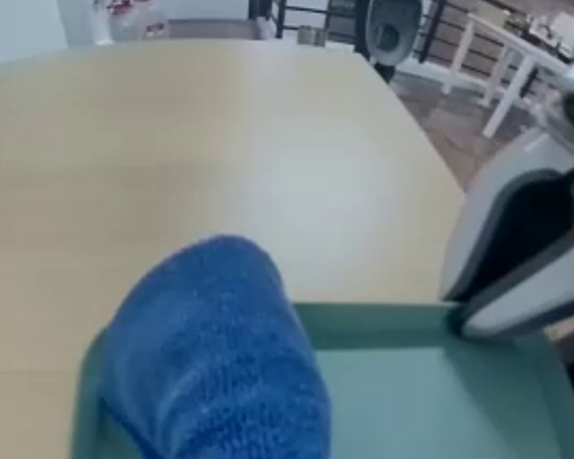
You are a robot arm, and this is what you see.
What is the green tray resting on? The green tray is on the light wooden table.
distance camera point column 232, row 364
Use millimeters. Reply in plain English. From where the picture was taken, point column 232, row 364 is about 71 mm away.
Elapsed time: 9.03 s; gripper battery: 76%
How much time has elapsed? 9.03 s
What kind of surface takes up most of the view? A pale wooden tabletop
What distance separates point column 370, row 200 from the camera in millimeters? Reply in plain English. The range from the camera to point column 370, row 200 is 227 mm.
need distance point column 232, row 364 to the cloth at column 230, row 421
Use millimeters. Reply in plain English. The estimated distance from the cloth at column 230, row 421 to point column 232, row 364 is 14 mm.
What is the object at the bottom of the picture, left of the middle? It is a blue cloth that looks like a towel.
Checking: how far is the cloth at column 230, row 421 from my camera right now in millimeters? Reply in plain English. Along the camera's viewing axis, the cloth at column 230, row 421 is 61 mm out.
